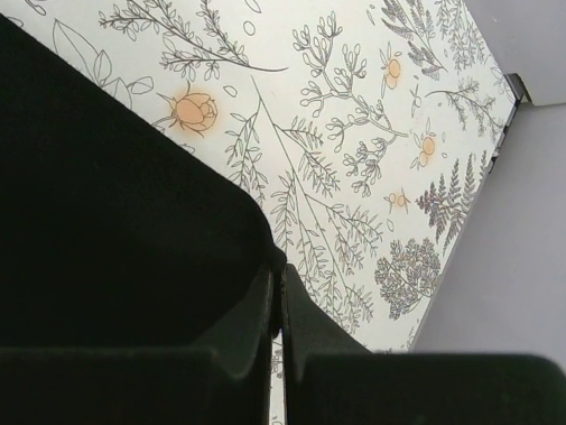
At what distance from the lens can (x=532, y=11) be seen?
1.012 feet

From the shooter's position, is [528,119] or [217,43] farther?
[528,119]

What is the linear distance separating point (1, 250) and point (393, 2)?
238 millimetres

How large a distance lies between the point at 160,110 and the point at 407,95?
6.33 inches

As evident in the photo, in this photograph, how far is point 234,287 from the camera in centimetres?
17.3

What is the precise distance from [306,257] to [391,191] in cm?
7.5

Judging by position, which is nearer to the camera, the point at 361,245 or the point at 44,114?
the point at 44,114

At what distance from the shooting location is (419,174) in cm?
28.7

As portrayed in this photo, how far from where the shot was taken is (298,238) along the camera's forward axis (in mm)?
229

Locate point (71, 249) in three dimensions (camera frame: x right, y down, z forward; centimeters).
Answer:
(-7.0, 1.2, 14.5)

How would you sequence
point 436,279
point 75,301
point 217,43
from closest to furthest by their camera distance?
point 75,301 → point 217,43 → point 436,279

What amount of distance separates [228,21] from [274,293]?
132 mm

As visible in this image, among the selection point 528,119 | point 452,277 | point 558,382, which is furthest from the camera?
point 528,119

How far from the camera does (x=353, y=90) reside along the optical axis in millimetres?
244

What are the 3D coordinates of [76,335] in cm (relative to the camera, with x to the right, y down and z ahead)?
(-7.1, 4.3, 15.1)

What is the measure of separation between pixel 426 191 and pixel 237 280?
17.0 centimetres

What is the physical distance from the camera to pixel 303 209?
229 millimetres

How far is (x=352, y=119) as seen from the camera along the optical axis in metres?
0.24

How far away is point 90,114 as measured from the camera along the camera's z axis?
14.5cm

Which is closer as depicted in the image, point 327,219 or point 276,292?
point 276,292

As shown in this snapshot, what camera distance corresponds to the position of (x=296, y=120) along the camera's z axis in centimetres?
22.2

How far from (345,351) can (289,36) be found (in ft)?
0.58

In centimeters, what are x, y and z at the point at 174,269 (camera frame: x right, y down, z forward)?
(-4.0, 2.1, 16.3)
